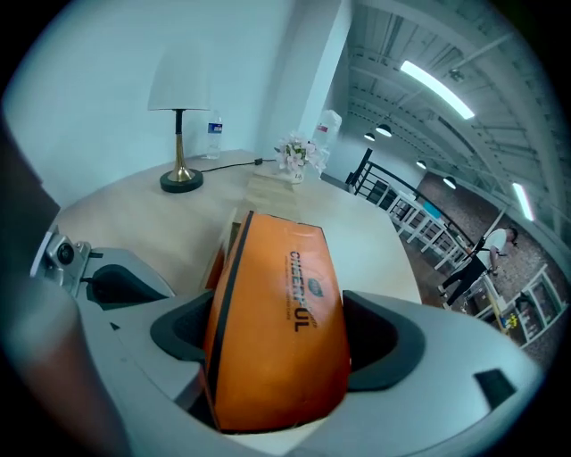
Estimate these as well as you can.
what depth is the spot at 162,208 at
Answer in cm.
26 cm
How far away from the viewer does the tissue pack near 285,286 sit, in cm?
8 cm
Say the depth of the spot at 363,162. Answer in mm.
3051 mm
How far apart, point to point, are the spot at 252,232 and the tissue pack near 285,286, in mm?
50 mm
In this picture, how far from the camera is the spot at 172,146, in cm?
42 cm
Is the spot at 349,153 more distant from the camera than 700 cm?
No
